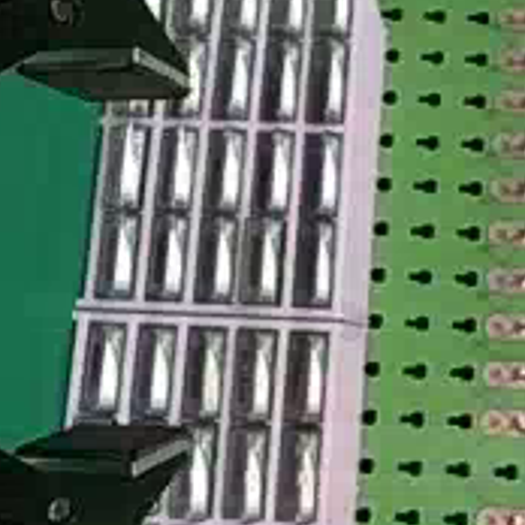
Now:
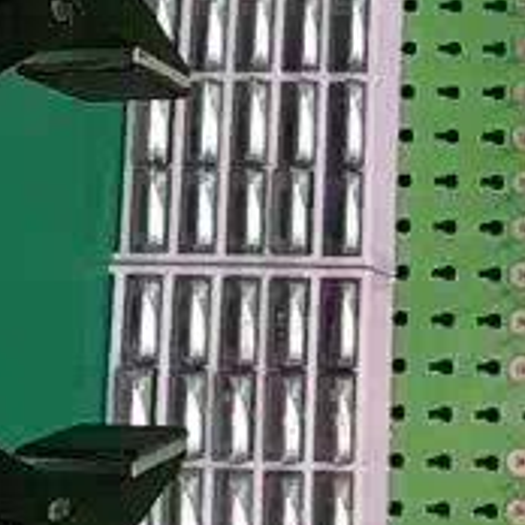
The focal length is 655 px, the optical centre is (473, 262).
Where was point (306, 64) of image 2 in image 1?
[283, 114]
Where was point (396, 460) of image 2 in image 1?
[363, 515]
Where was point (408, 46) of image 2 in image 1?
[389, 95]
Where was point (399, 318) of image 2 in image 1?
[371, 369]
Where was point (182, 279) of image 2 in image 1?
[147, 327]
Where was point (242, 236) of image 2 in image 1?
[211, 285]
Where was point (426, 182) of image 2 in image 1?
[402, 232]
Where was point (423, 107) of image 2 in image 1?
[402, 156]
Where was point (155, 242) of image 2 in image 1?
[121, 289]
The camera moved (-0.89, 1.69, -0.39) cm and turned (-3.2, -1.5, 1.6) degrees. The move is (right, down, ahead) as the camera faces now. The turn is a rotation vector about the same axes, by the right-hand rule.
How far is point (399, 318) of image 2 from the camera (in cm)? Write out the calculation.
Match in image 1: (371, 369)
Lens distortion: small
Without the rotation = (371, 369) rotated by (3.2, 1.5, -1.6) degrees = (392, 334)
Disparity in y = 334 - 318 = 16 px
Pixels from centre = 334 - 262 = 72 px
Depth = (focal length × move down - pixels from centre × move ahead) / disparity = (655 × 1.69 - 72 × (-0.39)) / 16 = (1106.95 - (-28.08)) / 16 = 1135.03 / 16 = 70.9 cm
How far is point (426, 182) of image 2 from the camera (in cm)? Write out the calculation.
Match in image 1: (402, 232)
Lens distortion: small
Without the rotation = (402, 232) rotated by (3.2, 1.5, -1.6) degrees = (418, 197)
Disparity in y = 197 - 182 = 15 px
Pixels from centre = 197 - 262 = -65 px
Depth = (focal length × move down - pixels from centre × move ahead) / disparity = (655 × 1.69 - (-65) × (-0.39)) / 15 = (1106.95 - 25.35) / 15 = 1081.6 / 15 = 72.1 cm
